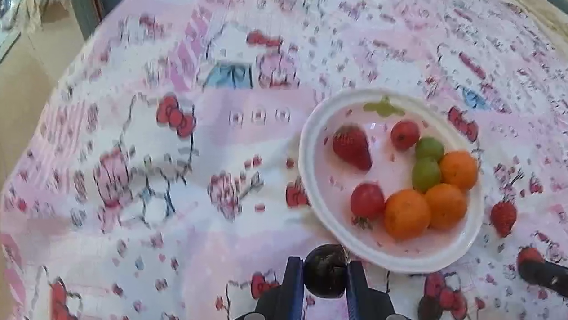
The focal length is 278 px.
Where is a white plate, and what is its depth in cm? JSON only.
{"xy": [311, 179], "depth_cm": 22.6}
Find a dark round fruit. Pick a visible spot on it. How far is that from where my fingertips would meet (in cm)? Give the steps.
Where the fingertips would meet: pixel (322, 270), depth ≈ 13.1 cm
Dark round fruit: pixel (325, 273), depth ≈ 10.9 cm
Ahead = object depth - fingertip depth = 10.9 - 13.1 = -2.2 cm
Right of the fingertips ≈ 0.1 cm
Down from the fingertips ≈ -0.5 cm
Straight-line distance = √(ahead² + right² + down²) = √((-2.2)² + 0.1² + (-0.5)²) = 2.3 cm
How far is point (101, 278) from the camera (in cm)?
14.7
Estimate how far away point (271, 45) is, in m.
0.29
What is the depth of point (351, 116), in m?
0.28
